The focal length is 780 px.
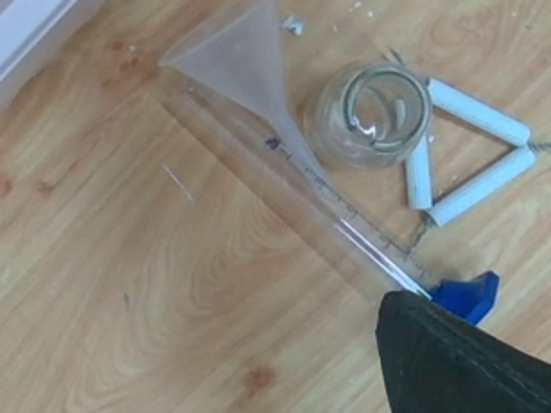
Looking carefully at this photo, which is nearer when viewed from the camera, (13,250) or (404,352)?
(404,352)

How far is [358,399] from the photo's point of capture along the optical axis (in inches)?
15.37

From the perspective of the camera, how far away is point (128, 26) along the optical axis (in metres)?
0.372

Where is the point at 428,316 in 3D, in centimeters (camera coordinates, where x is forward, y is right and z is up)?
(12.9, 2.4, -1.8)

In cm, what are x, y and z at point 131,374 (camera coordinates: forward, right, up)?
(38.0, -7.2, -8.3)

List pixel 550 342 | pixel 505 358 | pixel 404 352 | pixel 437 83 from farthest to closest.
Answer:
pixel 550 342 → pixel 437 83 → pixel 404 352 → pixel 505 358

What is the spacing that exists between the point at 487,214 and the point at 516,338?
0.062 metres

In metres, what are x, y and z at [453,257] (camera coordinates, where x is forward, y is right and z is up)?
(0.391, 0.083, -0.025)

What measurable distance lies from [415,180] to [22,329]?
0.205m

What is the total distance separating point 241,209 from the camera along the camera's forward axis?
0.381m

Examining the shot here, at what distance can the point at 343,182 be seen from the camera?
1.261 ft

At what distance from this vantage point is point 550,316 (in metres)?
0.396

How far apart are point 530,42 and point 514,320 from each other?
0.133m

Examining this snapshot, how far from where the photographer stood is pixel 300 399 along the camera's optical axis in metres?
0.388

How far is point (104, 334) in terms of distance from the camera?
14.89 inches

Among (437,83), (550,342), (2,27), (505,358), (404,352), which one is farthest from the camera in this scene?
(550,342)

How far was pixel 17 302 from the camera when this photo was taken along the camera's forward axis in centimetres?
37.4

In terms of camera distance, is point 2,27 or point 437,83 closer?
point 2,27

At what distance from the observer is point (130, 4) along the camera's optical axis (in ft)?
1.219

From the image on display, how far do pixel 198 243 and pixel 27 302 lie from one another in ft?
0.296

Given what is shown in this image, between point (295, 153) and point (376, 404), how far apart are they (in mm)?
129

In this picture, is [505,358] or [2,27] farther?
[2,27]

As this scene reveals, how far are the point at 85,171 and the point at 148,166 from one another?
31 millimetres
